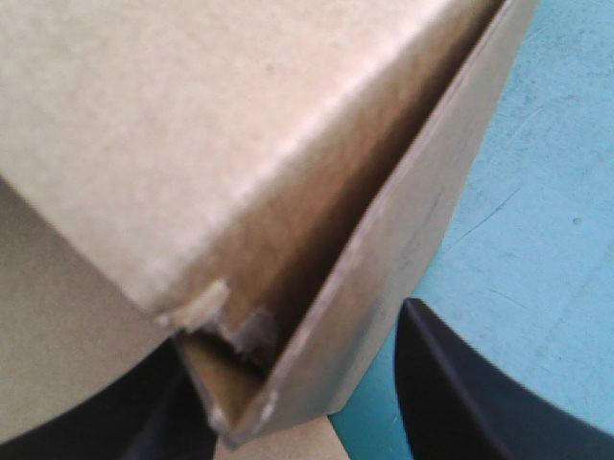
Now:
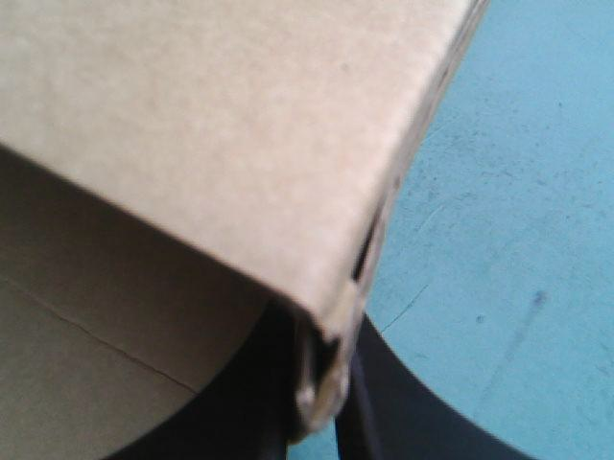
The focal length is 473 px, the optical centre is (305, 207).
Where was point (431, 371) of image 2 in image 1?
[520, 269]
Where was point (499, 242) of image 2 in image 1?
[604, 144]
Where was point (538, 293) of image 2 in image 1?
out of view
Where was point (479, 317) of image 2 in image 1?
[576, 218]
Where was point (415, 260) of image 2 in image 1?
[507, 164]
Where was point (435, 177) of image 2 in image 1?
[533, 81]
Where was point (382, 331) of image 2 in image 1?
[469, 231]
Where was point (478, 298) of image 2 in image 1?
[576, 200]
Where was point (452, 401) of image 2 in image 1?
[541, 296]
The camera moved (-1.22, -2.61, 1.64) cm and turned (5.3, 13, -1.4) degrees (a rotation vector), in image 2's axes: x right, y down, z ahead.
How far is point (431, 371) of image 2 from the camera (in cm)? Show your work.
Same point in image 1: (520, 269)
Lens distortion: small
Corrected for the turn = (520, 269) rotated by (-5.3, -13, 1.4) degrees = (401, 312)
Shift in y = 312 − 371 = -59 px
Pixels from centre = 312 − 207 = 105 px
Depth = (focal length × move down − pixels from centre × move ahead) ÷ shift = (473 × (-2.61) − 105 × 1.64) ÷ (-59) = (-1234.53 − 172.2) ÷ (-59) = -1406.73 ÷ (-59) = 23.8 cm
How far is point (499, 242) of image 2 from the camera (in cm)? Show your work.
Same point in image 1: (604, 144)
Lens distortion: small
Corrected for the turn = (604, 144) rotated by (-5.3, -13, 1.4) degrees = (470, 198)
Shift in y = 198 − 242 = -44 px
Pixels from centre = 198 − 207 = -9 px
Depth = (focal length × move down − pixels from centre × move ahead) ÷ shift = (473 × (-2.61) − (-9) × 1.64) ÷ (-44) = (-1234.53 − (-14.76)) ÷ (-44) = -1219.77 ÷ (-44) = 27.7 cm
